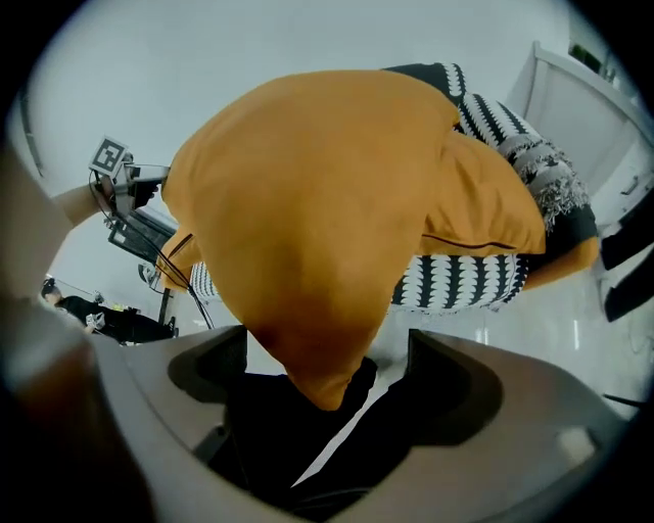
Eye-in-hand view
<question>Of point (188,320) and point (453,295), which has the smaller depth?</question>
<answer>Point (453,295).</answer>
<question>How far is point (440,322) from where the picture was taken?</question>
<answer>38.7 centimetres.</answer>
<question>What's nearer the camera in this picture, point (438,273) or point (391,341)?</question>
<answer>Point (438,273).</answer>
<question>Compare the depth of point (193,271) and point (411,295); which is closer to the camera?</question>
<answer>Point (411,295).</answer>
